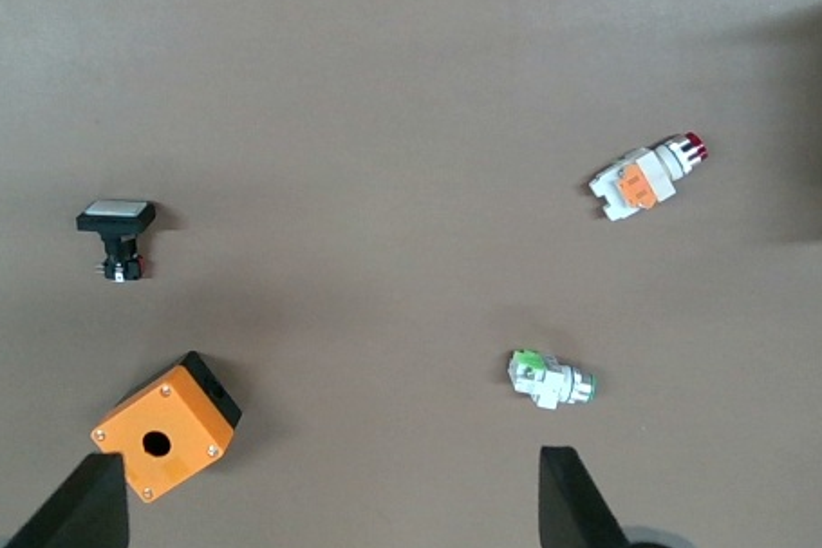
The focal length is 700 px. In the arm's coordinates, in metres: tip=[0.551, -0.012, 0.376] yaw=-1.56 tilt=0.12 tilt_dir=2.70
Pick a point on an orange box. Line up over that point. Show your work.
Orange box: pixel (172, 427)
Spot straight below the gripper: (393, 185)
Offset right in the image: about -0.164 m
Offset up in the image: about -0.166 m
Image right, in the arm's axes = (cos(yaw), sin(yaw)) = (cos(-1.56), sin(-1.56)) = (0.011, -1.000)
Image up, in the arm's axes = (-sin(yaw), cos(yaw)) = (1.000, 0.011)
Move = offset right * image right + offset up * image up = -0.164 * (0.011, -1.000) + (-0.166) * (1.000, 0.011) = (-0.168, 0.162) m
Target = tip + move = (0.551, -0.012) + (-0.168, 0.162) = (0.383, 0.150) m
Distance to move = sqrt((-0.168)^2 + 0.162^2) = 0.233 m
Already lined up (within 0.02 m)? 0.233 >= 0.02, so no
